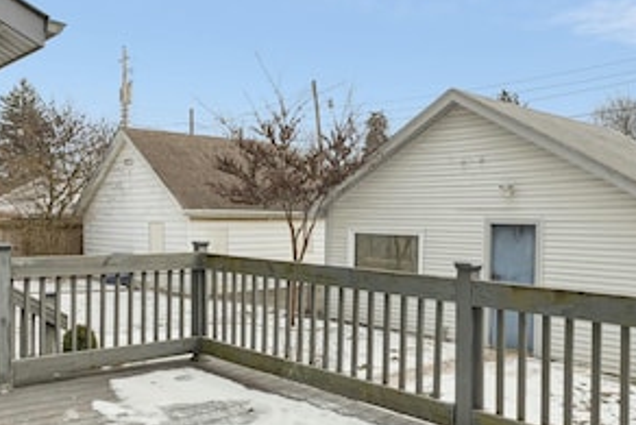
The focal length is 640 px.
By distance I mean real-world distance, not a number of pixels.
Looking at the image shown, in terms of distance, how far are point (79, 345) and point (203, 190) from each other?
1035 centimetres

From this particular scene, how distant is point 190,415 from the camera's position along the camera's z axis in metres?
3.68

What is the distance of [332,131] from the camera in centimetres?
1253

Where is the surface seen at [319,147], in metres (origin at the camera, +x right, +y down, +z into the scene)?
(-0.06, -1.26, 12.36)

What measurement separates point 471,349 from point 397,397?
57cm

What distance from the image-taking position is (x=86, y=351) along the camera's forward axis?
173 inches

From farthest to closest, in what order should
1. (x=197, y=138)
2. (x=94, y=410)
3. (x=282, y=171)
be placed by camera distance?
(x=197, y=138) > (x=282, y=171) > (x=94, y=410)

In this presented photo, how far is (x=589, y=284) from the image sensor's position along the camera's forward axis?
33.4ft

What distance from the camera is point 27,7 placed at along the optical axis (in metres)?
3.91

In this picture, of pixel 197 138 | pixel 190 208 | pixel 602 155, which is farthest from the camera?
pixel 197 138

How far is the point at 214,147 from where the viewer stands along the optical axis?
1819 centimetres

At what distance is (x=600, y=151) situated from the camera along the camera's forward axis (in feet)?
34.9

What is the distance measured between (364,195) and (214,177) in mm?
5226

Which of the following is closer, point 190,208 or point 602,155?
point 602,155

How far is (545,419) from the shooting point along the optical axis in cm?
322

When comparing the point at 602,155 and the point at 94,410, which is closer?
the point at 94,410

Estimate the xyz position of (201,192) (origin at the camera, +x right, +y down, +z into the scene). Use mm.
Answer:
(-2931, -488, 15475)

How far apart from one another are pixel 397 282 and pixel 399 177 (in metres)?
8.57

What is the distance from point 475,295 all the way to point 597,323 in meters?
0.57

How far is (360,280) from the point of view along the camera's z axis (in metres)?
3.92

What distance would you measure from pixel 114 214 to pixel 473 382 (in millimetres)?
14851

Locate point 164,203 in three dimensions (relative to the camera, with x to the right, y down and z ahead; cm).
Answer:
(-385, -22, 1540)
